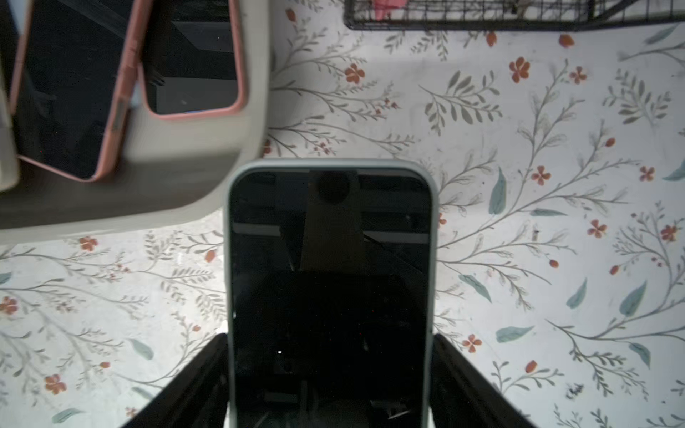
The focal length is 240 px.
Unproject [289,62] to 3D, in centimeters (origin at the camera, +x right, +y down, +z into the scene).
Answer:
(-3.3, -10.9, 19.0)

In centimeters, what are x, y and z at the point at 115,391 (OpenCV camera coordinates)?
(-18.9, 14.8, 20.9)

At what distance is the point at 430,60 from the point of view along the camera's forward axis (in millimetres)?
189

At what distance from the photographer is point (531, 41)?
187 millimetres

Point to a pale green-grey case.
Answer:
[329,259]

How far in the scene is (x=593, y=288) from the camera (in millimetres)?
200

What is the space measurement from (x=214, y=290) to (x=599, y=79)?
350 millimetres

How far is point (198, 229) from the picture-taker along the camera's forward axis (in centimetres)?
19.9

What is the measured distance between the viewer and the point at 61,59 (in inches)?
6.77

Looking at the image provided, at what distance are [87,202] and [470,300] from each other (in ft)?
1.06

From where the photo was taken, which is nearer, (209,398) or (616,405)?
(209,398)

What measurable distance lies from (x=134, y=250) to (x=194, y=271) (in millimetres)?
52

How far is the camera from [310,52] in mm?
189

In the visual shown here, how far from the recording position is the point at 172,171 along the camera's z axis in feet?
0.63

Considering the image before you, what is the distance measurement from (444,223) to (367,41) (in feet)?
0.49

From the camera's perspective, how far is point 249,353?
0.258 feet

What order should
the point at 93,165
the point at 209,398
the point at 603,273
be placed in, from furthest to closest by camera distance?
1. the point at 603,273
2. the point at 93,165
3. the point at 209,398

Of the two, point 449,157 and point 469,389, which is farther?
point 449,157
